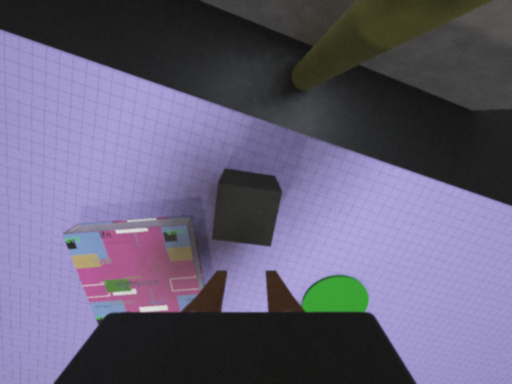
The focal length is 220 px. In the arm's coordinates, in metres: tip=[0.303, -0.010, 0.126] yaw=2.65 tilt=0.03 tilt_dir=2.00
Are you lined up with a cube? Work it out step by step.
Cube: pixel (246, 207)
Where the gripper would land: (247, 226)
Error right in the picture: about 0.001 m
Error up in the picture: about 0.017 m
Picture right, in the arm's axes = (cos(yaw), sin(yaw)) = (cos(2.65), sin(2.65)) = (-0.882, 0.472)
Picture up, in the arm's axes = (-sin(yaw), cos(yaw)) = (-0.472, -0.882)
Move = error right * picture right + error up * picture up = 0.001 * (-0.882, 0.472) + 0.017 * (-0.472, -0.882) = (-0.009, -0.015) m
Target = tip + move = (0.303, -0.010) + (-0.009, -0.015) = (0.294, -0.025) m
Distance to move = sqrt((-0.009)^2 + (-0.015)^2) = 0.017 m
Lined up (within 0.02 m)? 0.017 < 0.02, so yes
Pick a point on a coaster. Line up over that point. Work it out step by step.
Coaster: pixel (336, 295)
Where the gripper would land: (247, 226)
Error right in the picture: about 0.112 m
Error up in the picture: about -0.125 m
Picture right, in the arm's axes = (cos(yaw), sin(yaw)) = (cos(2.65), sin(2.65)) = (-0.882, 0.472)
Picture up, in the arm's axes = (-sin(yaw), cos(yaw)) = (-0.472, -0.882)
Move = error right * picture right + error up * picture up = 0.112 * (-0.882, 0.472) + (-0.125) * (-0.472, -0.882) = (-0.040, 0.163) m
Target = tip + move = (0.303, -0.010) + (-0.040, 0.163) = (0.263, 0.153) m
Distance to move = sqrt((-0.040)^2 + 0.163^2) = 0.168 m
Lined up before moving (within 0.02 m)? 0.168 >= 0.02, so no
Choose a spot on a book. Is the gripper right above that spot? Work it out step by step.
Book: pixel (137, 264)
Where the gripper would land: (247, 226)
Error right in the picture: about -0.116 m
Error up in the picture: about -0.059 m
Picture right, in the arm's axes = (cos(yaw), sin(yaw)) = (cos(2.65), sin(2.65)) = (-0.882, 0.472)
Picture up, in the arm's axes = (-sin(yaw), cos(yaw)) = (-0.472, -0.882)
Move = error right * picture right + error up * picture up = -0.116 * (-0.882, 0.472) + (-0.059) * (-0.472, -0.882) = (0.130, -0.003) m
Target = tip + move = (0.303, -0.010) + (0.130, -0.003) = (0.433, -0.013) m
Distance to move = sqrt(0.130^2 + (-0.003)^2) = 0.130 m
Lined up (within 0.02 m)? 0.130 >= 0.02, so no
